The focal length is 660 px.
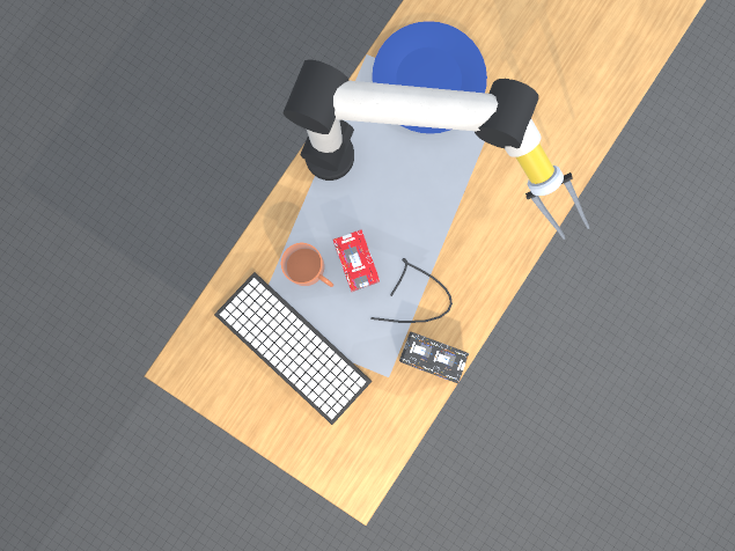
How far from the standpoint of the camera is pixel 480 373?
2280mm

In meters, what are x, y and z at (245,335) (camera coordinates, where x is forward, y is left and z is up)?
(1.456, 0.269, -0.132)

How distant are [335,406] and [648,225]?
1.46m

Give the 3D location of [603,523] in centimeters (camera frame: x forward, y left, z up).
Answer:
(224.7, -81.1, -85.4)

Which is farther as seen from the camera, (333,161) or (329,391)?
(329,391)

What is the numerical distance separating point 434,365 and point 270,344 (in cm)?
36.4

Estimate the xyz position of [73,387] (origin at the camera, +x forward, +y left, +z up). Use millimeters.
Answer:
(2263, 1007, -383)

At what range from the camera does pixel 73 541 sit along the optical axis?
222.7cm

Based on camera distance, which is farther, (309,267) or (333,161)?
(309,267)

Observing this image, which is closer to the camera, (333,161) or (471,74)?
(333,161)

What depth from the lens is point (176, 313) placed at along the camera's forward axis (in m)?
2.29

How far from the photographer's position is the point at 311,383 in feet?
4.75

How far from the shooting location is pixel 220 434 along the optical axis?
7.404 ft

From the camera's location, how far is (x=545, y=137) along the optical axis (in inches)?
59.42

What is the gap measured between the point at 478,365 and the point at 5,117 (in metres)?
1.88

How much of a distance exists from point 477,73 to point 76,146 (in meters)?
1.51

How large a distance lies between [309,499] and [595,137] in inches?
58.87

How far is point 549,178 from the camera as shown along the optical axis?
1207 mm

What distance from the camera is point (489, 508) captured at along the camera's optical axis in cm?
224.7

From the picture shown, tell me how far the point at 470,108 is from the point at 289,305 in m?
0.60

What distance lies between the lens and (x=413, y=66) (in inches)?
59.59
